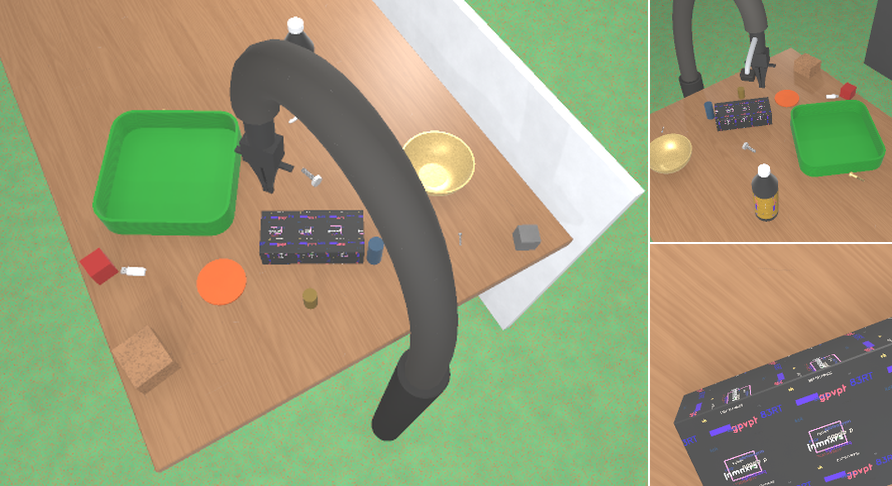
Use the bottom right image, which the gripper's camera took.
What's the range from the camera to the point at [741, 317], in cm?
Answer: 28.2 centimetres
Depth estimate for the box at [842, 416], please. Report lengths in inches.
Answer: 9.8 inches
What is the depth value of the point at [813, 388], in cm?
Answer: 24.3 centimetres
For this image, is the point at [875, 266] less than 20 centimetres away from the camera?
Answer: No
